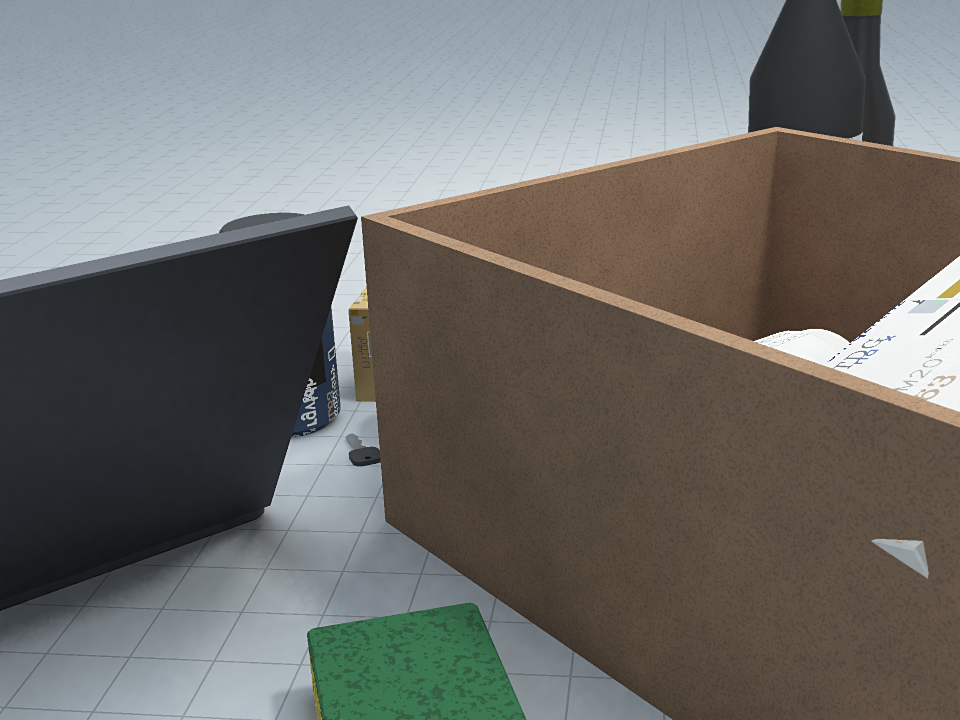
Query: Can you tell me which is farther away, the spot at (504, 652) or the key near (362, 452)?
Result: key near (362, 452)
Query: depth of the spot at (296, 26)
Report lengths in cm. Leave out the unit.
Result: 299.4
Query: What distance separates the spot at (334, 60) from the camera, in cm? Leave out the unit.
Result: 241.2
